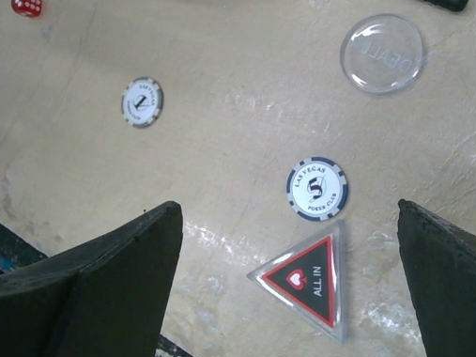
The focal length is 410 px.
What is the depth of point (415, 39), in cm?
24.5
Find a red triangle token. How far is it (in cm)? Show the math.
Position in the image: (300, 276)
Endpoints: (257, 283), (344, 281)
Size in the image = √((344 − 257)² + (283 − 281)²) = 87 px
True size ≈ 5.5 cm
Distance = focal length × true size / size in the image = 410 × 5.5 / 87 = 25.9 cm
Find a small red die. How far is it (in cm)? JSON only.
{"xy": [26, 4], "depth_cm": 36.8}
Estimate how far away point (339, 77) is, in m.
0.261
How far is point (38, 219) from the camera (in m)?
0.352
